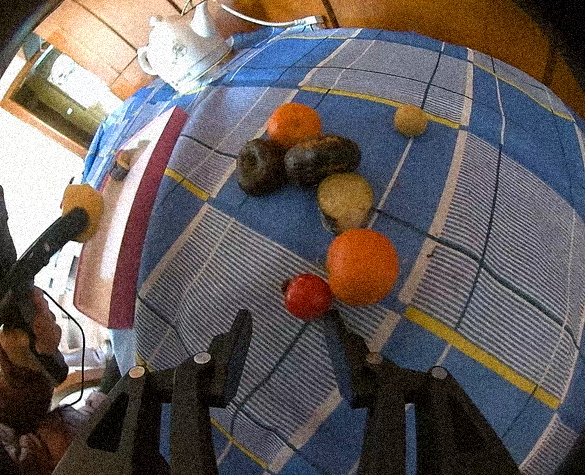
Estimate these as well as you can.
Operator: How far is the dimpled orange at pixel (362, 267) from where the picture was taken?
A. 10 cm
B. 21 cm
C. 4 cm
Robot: A. 10 cm
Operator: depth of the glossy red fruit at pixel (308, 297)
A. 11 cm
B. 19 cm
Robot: A. 11 cm
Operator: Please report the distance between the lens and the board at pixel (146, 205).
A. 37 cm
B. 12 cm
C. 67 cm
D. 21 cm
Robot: D. 21 cm
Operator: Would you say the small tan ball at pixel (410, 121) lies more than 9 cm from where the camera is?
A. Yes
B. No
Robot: A. Yes
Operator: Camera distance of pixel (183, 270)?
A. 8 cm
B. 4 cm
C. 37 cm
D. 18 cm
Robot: D. 18 cm
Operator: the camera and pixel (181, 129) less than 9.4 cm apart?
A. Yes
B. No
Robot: B. No
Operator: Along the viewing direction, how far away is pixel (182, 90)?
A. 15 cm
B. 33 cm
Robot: B. 33 cm
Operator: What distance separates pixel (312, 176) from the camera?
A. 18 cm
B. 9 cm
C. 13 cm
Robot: C. 13 cm
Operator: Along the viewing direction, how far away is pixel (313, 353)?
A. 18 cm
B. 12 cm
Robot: B. 12 cm
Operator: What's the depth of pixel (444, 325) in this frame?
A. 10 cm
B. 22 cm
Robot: A. 10 cm
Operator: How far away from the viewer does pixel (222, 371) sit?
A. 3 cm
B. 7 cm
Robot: B. 7 cm
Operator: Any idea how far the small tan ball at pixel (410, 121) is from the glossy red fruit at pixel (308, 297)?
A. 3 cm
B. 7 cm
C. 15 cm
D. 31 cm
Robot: C. 15 cm
